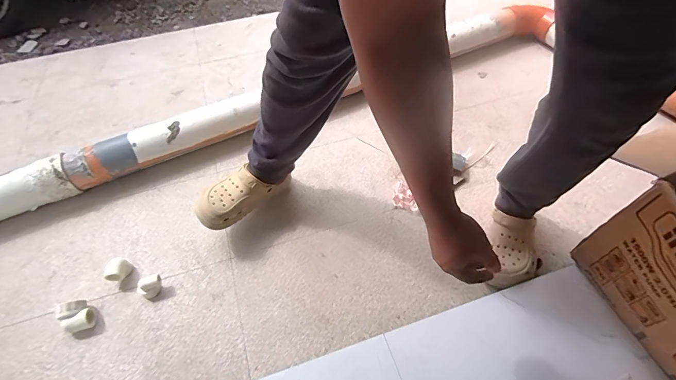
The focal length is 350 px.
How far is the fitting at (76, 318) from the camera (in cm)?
79.1
